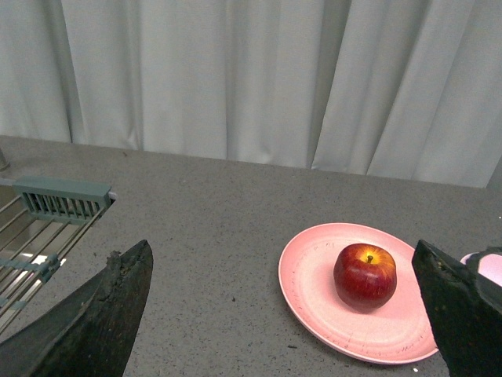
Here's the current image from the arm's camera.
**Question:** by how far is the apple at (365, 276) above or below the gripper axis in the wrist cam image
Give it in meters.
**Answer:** Down: 0.202 m

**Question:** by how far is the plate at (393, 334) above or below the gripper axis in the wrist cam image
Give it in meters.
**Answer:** Down: 0.272 m

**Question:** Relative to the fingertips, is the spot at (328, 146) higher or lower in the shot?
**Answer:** Higher

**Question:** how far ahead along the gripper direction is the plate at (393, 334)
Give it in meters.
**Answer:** About 0.163 m

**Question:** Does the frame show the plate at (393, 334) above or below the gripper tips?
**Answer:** Below

